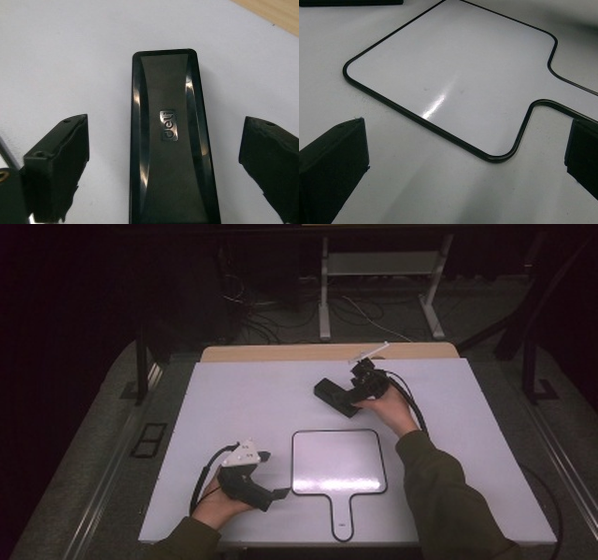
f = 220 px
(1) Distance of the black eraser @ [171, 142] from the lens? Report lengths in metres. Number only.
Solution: 0.133
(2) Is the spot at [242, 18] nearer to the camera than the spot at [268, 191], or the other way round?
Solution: spot at [268, 191]
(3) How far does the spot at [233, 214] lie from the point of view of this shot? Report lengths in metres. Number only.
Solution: 0.139
